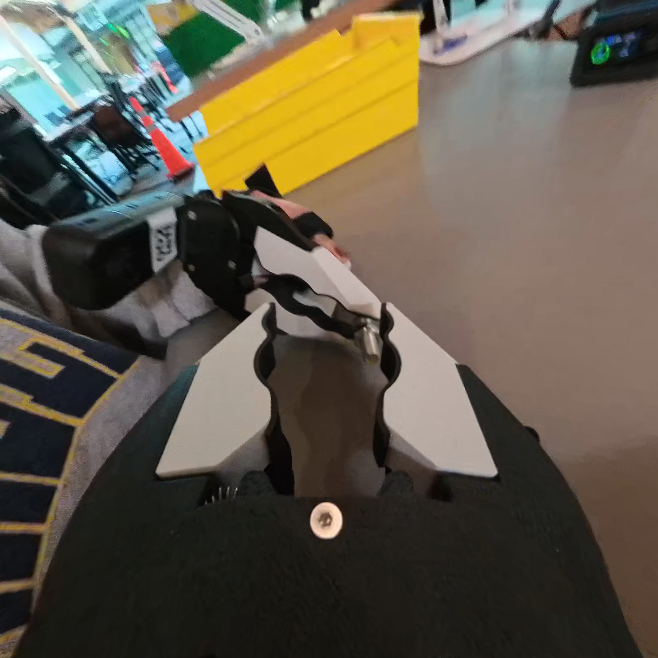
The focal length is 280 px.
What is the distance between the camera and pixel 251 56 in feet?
1.82

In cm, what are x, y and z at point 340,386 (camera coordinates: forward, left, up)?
(19.0, -0.8, -4.0)

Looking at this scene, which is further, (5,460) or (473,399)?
(5,460)

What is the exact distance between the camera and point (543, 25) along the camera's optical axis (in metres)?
0.39

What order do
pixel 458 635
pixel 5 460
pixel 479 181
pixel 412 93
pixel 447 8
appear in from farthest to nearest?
pixel 447 8
pixel 412 93
pixel 479 181
pixel 5 460
pixel 458 635

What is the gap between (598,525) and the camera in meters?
0.11

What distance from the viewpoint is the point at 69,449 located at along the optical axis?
175 mm

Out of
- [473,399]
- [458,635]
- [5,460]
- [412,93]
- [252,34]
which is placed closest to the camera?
[458,635]

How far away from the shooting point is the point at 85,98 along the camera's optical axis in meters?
4.36

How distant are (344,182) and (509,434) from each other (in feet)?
1.17

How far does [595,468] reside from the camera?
0.12 metres

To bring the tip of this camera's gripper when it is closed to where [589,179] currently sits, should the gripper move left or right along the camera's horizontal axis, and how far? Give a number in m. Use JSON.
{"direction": "right", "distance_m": 0.204}

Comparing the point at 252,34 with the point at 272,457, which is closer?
the point at 272,457

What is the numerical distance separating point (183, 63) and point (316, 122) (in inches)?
34.38

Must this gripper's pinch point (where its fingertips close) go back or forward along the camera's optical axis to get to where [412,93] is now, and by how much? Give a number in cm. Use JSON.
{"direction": "forward", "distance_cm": 18.2}

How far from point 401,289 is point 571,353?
11.1cm

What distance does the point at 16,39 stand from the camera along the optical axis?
422.9cm

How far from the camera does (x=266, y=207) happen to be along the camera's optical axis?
0.17 metres

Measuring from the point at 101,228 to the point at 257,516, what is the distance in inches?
6.24

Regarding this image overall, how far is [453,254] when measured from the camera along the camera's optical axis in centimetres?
22.1

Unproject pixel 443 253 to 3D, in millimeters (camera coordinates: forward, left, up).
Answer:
(226, -94, 62)

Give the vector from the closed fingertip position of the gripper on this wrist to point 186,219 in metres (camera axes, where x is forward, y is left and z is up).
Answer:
(0.039, 0.099, 0.063)

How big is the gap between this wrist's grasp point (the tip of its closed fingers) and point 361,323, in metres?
0.03

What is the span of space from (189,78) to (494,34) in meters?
0.87

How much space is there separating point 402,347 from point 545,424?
9.8cm

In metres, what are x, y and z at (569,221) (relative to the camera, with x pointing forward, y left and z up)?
(0.201, -0.175, 0.078)

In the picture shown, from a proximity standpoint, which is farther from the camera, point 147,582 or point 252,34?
point 252,34
